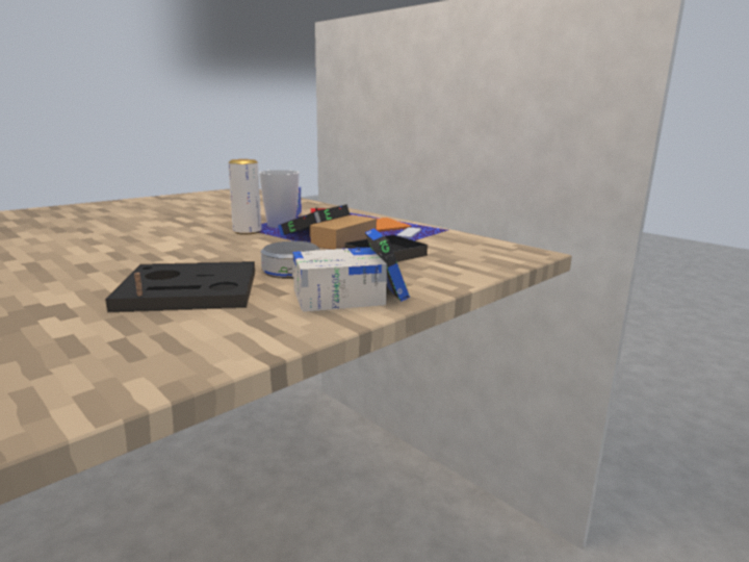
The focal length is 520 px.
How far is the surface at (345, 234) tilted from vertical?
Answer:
approx. 0 deg
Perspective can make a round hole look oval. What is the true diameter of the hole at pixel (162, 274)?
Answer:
approx. 44 millimetres
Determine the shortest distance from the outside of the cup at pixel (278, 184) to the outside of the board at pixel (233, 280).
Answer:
approx. 287 millimetres
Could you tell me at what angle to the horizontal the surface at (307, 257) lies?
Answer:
approx. 0 deg
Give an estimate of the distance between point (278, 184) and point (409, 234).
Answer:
approx. 267 millimetres
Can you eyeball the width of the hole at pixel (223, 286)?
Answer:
approx. 35 millimetres
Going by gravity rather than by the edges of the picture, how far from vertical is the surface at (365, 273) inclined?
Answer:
approx. 0 deg
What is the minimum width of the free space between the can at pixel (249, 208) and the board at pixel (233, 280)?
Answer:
approx. 233 millimetres
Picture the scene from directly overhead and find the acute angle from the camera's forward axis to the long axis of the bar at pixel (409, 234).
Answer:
approx. 21 deg
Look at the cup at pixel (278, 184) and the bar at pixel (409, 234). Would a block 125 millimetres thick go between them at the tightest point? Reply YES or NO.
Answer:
YES
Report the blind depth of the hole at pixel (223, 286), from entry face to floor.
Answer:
approx. 4 millimetres
